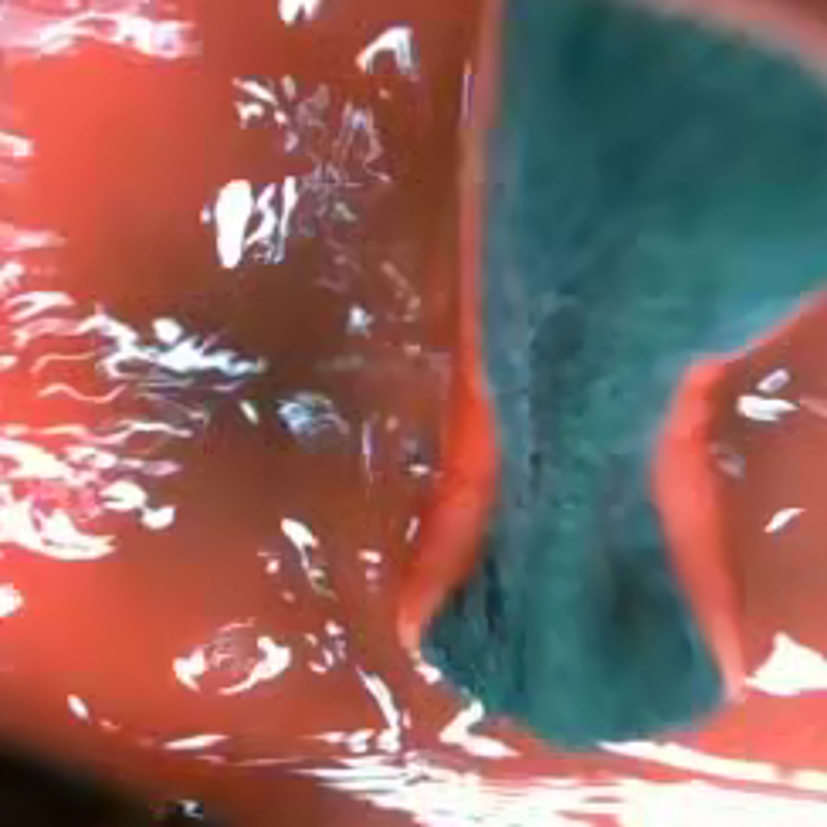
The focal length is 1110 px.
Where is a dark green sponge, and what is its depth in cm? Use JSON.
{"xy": [699, 164], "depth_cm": 13.5}
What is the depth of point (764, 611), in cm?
16.9
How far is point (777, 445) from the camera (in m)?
0.159
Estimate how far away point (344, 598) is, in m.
0.176
